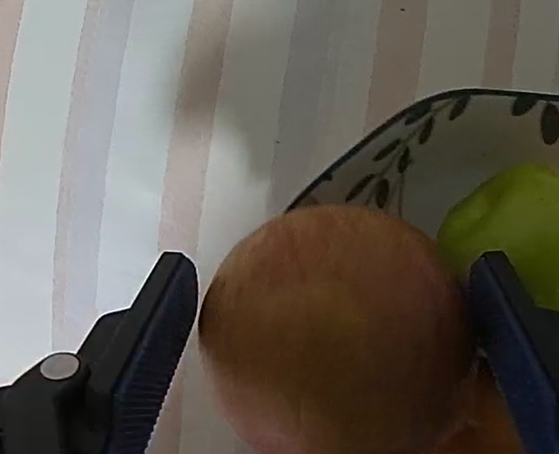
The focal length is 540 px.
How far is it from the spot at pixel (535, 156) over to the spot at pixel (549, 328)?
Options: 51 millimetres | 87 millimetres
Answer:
87 millimetres
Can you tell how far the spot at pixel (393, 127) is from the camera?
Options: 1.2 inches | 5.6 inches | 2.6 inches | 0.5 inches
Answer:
5.6 inches
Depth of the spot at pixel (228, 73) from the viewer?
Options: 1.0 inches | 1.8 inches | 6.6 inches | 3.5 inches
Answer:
6.6 inches
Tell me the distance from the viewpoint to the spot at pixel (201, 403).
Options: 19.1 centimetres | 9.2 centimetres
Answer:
19.1 centimetres
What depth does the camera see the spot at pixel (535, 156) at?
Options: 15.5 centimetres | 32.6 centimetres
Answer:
15.5 centimetres
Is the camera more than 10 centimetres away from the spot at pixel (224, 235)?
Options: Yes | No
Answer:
Yes
